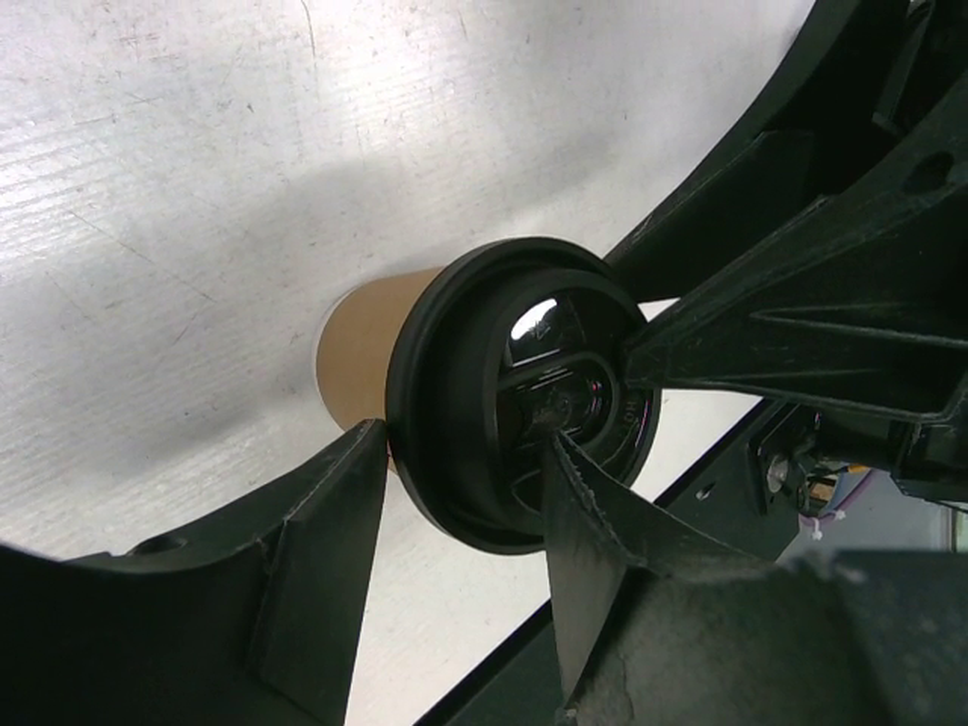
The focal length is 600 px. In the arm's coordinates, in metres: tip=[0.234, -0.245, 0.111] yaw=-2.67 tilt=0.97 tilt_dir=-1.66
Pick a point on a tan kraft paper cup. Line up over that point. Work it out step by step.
Tan kraft paper cup: at (365, 324)
Spot straight below the gripper: (460, 438)
Offset right in the image ≈ 0.003 m
Offset up in the image ≈ 0.026 m
Image right, in the arm's axes = (cos(yaw), sin(yaw)) = (cos(-2.67), sin(-2.67)) = (-0.891, -0.454)
Image up, in the arm's axes = (-sin(yaw), cos(yaw)) = (0.454, -0.891)
Move = offset right × image right + offset up × image up = 0.003 × (-0.891, -0.454) + 0.026 × (0.454, -0.891) = (0.009, -0.025) m
Target = tip + move = (0.234, -0.245) + (0.009, -0.025) = (0.243, -0.270) m
Distance to move = √(0.009² + (-0.025)²) = 0.027 m
Already lined up (within 0.02 m)? 0.027 ≥ 0.02, so no
